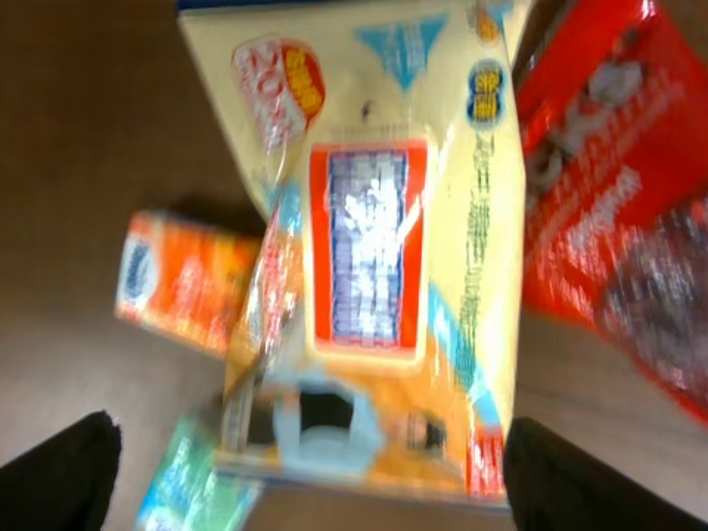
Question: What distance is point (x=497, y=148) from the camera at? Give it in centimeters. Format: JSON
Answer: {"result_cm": 17.1}

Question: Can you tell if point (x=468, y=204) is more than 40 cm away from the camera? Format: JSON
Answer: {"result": false}

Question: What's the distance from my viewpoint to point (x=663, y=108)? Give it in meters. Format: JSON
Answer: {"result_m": 0.161}

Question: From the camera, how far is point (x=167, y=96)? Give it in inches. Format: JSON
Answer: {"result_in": 9.8}

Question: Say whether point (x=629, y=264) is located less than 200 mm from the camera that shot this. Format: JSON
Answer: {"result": true}

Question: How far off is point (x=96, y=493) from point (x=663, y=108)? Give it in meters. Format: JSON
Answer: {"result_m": 0.189}

